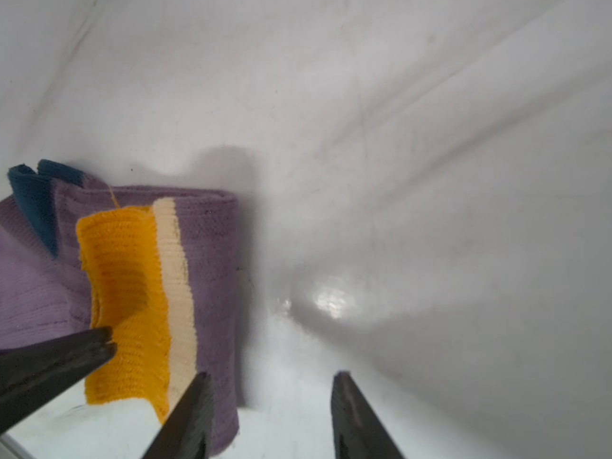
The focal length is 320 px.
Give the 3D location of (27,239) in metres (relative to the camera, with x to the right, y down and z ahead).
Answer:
(-0.152, 0.005, 0.158)

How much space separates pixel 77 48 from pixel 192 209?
110 millimetres

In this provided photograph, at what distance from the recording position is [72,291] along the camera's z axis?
0.148 metres

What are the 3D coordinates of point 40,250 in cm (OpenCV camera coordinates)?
(-14.5, 1.1, 15.9)

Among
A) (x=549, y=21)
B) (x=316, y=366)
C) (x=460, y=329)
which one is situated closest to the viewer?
(x=549, y=21)

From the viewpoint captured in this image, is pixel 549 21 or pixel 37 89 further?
pixel 37 89

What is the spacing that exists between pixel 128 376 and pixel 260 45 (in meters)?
0.128

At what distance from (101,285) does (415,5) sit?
0.435 ft

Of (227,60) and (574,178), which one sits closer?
(574,178)

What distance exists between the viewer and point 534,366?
9.3 cm

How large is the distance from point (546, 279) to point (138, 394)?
145 millimetres

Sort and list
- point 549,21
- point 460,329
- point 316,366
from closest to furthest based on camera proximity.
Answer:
point 549,21 → point 460,329 → point 316,366

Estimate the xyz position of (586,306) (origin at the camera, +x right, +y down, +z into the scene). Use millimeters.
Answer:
(67, 17, 86)

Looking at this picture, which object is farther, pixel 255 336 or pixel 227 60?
pixel 255 336

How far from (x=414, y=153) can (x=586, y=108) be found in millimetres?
36

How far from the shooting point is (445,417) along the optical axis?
10.5cm

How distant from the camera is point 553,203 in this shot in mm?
83

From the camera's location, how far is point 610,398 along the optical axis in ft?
0.291

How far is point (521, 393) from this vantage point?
9.6cm

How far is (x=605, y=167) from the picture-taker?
0.079 metres

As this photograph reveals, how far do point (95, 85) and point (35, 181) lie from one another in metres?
0.055

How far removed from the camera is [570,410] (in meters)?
0.092

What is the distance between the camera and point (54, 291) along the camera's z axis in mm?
162
